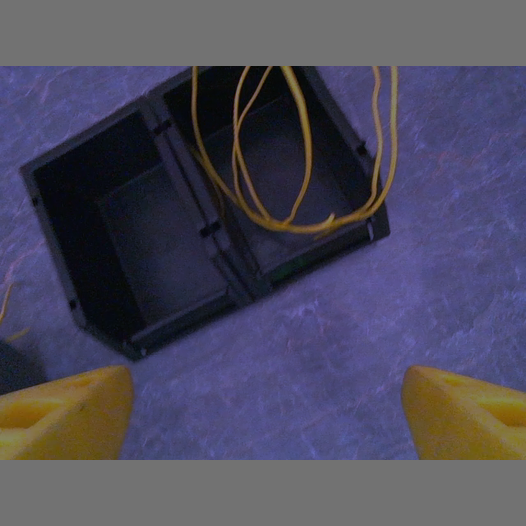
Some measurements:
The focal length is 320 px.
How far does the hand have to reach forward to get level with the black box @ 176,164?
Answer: 174 mm
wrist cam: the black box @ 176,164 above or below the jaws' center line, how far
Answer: 33 mm up
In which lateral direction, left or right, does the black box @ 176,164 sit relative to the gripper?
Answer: left
